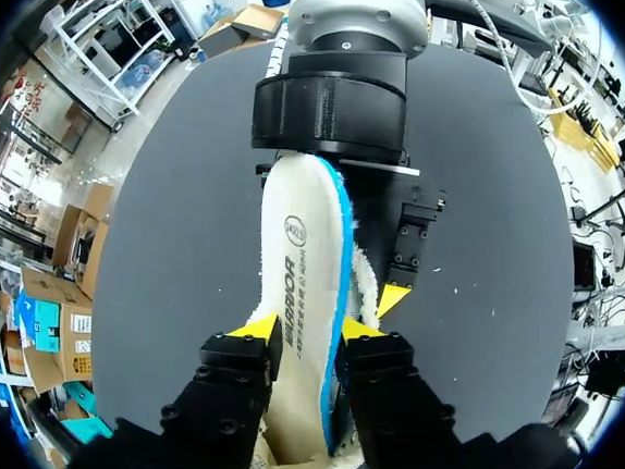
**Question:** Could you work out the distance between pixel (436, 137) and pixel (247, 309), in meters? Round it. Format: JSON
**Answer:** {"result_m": 0.27}

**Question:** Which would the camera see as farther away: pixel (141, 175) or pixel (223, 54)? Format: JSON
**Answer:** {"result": "pixel (223, 54)"}

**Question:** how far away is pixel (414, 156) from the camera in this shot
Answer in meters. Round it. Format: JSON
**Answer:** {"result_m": 0.21}

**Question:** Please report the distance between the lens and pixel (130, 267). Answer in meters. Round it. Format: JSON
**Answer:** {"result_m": 0.25}

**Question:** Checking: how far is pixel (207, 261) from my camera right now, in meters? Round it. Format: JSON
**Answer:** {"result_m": 0.22}

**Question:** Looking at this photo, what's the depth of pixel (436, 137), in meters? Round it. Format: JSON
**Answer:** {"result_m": 0.21}

